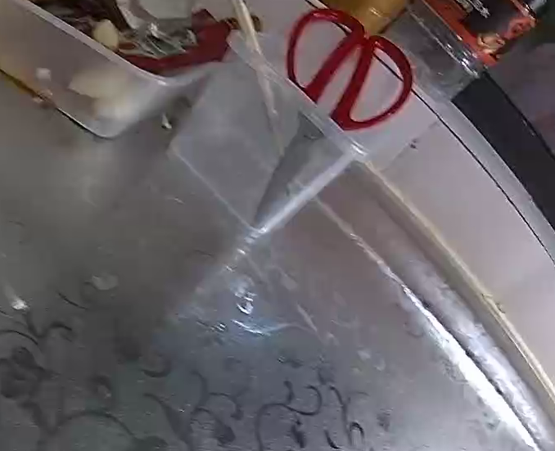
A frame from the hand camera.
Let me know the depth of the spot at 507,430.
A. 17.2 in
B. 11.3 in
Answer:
A
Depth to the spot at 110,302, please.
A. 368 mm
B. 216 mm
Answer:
B
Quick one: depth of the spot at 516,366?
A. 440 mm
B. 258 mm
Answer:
A
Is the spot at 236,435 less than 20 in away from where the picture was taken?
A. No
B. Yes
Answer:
B
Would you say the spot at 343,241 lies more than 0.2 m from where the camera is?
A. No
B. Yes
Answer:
B
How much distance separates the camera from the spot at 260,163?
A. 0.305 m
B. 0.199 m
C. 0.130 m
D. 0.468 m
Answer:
A
